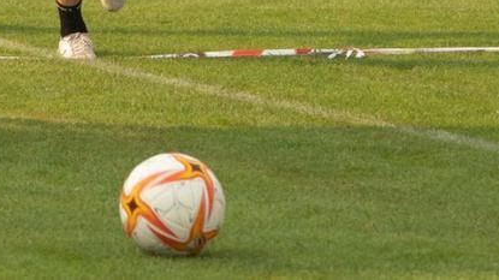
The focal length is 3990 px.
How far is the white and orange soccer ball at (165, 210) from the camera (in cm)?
955.9
